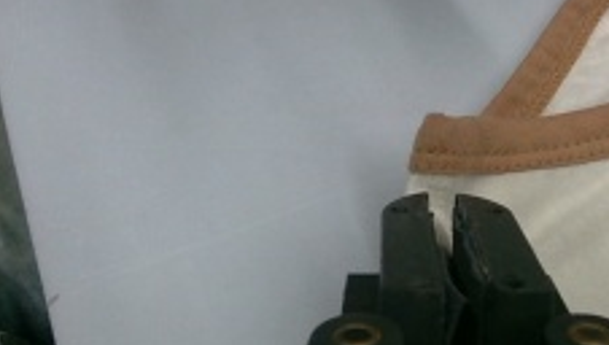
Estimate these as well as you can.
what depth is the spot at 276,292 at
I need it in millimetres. Roughly 120 millimetres from the viewpoint.
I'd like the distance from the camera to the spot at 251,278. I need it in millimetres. The depth is 122 millimetres.
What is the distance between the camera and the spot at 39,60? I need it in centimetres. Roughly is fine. The depth is 15 centimetres.
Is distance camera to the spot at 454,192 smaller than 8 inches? yes
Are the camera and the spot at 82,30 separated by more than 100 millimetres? yes
